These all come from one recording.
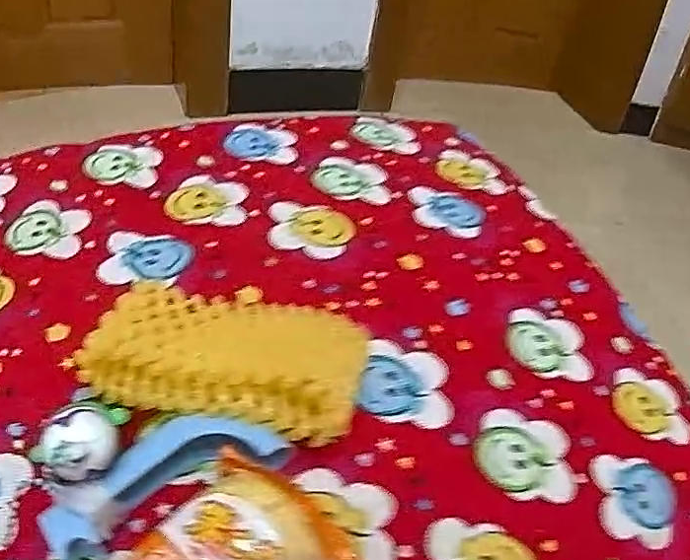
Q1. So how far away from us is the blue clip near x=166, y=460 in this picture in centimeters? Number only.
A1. 15.4

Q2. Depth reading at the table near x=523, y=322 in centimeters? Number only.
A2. 24.6

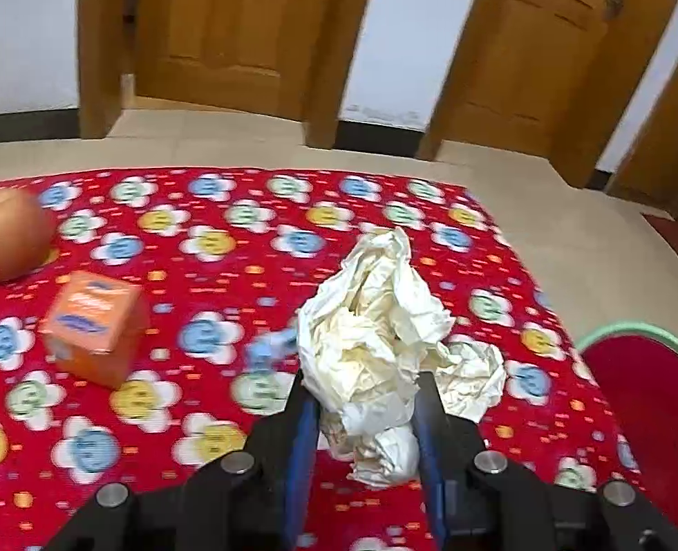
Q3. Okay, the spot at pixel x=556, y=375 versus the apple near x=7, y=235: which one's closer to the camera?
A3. apple near x=7, y=235

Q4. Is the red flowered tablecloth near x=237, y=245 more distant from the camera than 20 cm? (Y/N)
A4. Y.

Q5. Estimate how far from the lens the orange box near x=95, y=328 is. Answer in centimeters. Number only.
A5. 19.7

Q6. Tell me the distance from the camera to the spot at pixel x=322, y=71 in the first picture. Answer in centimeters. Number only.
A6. 147.3

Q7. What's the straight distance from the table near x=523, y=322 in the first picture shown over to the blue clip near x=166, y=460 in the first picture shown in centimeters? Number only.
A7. 15.6

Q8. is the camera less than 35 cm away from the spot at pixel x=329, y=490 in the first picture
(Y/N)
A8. Y.

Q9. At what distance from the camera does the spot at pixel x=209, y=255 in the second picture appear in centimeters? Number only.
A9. 30.7

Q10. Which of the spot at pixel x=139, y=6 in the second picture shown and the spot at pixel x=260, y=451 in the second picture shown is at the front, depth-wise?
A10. spot at pixel x=260, y=451 in the second picture shown

